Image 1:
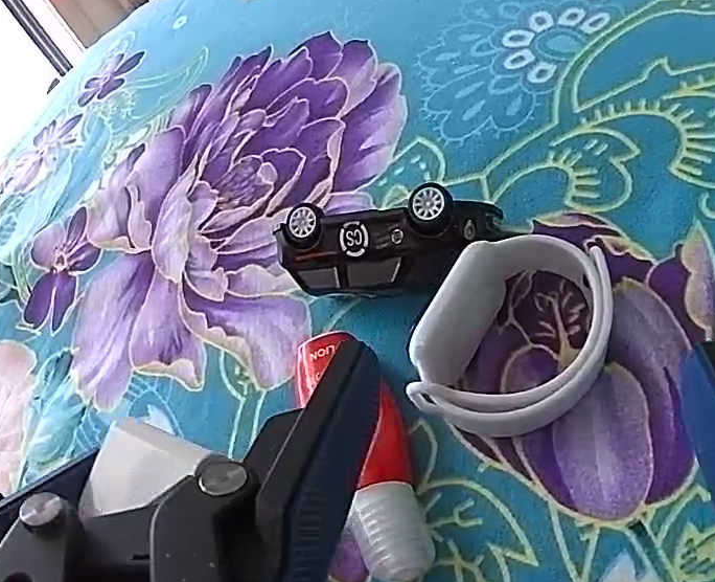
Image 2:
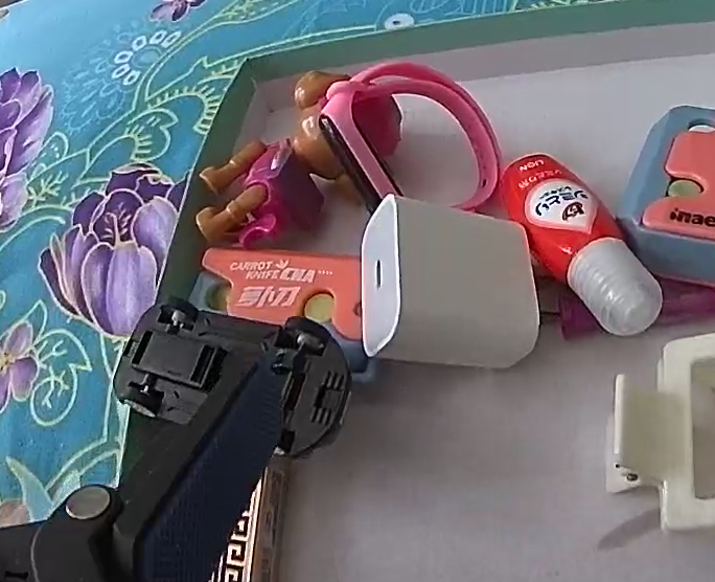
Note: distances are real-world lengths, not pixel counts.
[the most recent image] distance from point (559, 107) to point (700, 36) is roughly 7.2 centimeters
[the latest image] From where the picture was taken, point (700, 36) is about 22.4 centimeters away.
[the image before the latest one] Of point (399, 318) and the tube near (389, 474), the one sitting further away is point (399, 318).
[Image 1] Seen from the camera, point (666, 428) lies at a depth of 14.6 centimeters.
